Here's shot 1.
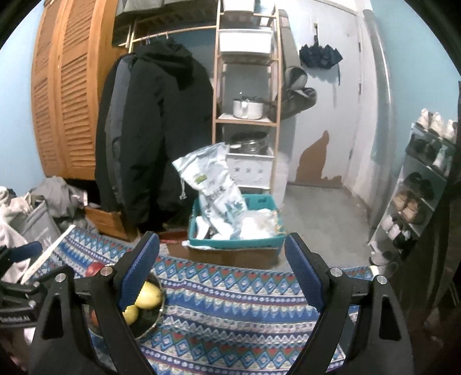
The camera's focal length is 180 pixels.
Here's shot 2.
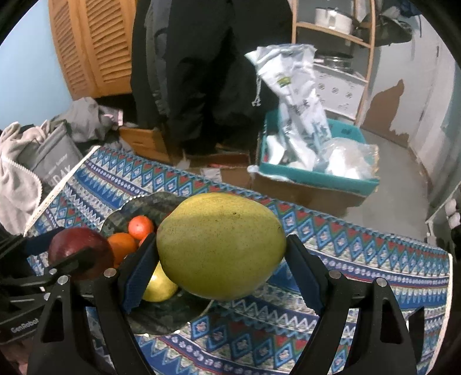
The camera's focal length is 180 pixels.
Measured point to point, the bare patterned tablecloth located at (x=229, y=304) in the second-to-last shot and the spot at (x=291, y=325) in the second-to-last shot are 16.7 centimeters apart.
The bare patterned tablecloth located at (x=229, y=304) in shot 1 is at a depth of 37.5 centimeters.
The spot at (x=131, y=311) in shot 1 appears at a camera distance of 28.3 centimeters.
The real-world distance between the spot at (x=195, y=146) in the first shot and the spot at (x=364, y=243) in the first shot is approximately 128.8 centimeters.
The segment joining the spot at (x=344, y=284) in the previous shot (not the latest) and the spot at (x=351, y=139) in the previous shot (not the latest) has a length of 188.2 centimeters.
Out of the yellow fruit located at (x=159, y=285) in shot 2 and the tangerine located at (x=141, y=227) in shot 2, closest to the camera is the yellow fruit.
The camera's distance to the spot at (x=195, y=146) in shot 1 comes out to 71.5 centimeters.
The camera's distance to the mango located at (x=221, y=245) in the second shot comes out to 8.2 centimeters.
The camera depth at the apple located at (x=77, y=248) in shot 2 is 10.4 centimeters.
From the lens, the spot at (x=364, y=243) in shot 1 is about 98.9 centimeters away.
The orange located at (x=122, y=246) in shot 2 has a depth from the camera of 23.9 centimeters.
